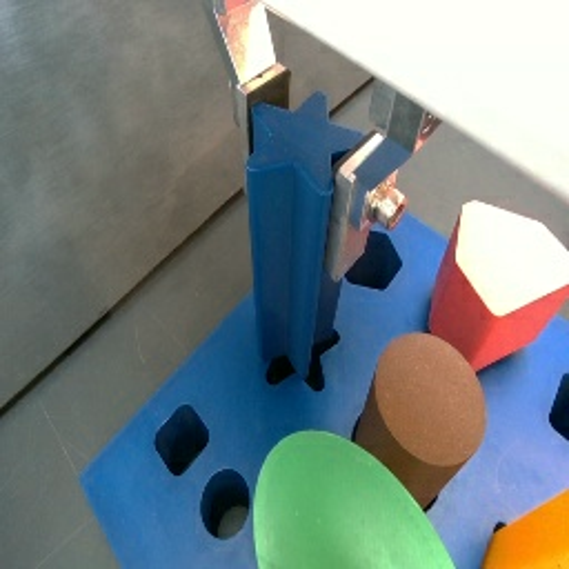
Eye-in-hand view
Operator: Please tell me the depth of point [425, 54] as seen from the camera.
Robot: 2.7 in
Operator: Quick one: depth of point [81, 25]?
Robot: 10.1 in
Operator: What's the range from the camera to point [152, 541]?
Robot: 5.9 in
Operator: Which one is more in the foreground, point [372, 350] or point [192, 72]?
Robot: point [372, 350]
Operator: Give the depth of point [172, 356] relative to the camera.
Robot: 9.9 in
